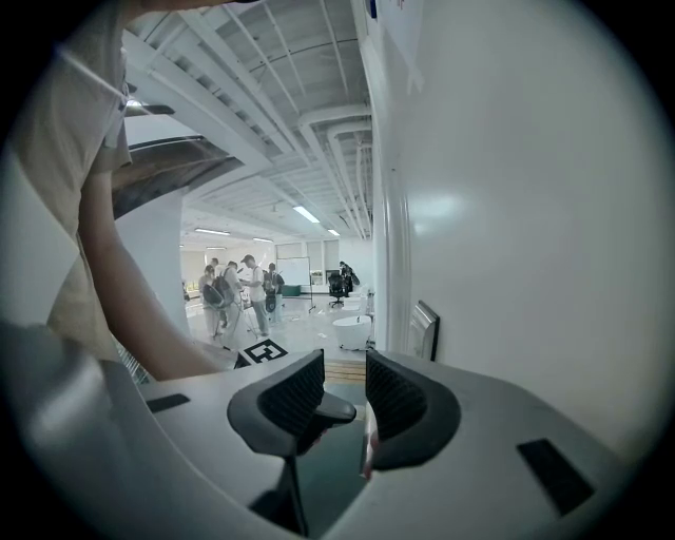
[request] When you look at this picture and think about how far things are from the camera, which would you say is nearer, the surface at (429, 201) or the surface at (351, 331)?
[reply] surface at (429, 201)
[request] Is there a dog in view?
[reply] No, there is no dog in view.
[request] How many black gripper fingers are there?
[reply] There are two black gripper fingers.
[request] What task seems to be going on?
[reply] Someone seems to be holding or handling the gripper near a white wall while a group stands in the room behind.
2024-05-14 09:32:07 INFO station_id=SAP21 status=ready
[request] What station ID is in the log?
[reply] The station ID in the log is SAP21.
